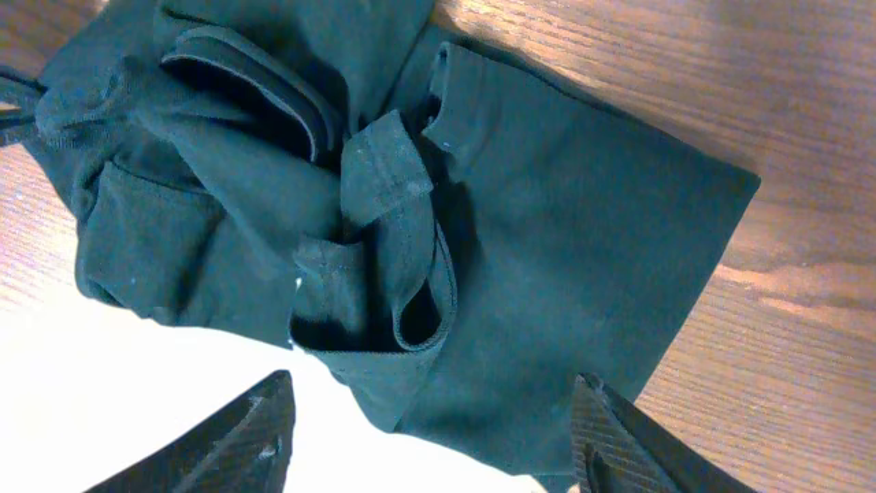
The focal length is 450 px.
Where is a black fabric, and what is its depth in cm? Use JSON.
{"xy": [342, 185], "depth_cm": 20.5}
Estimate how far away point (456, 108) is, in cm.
21.6
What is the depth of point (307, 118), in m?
0.193
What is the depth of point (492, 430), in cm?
24.8
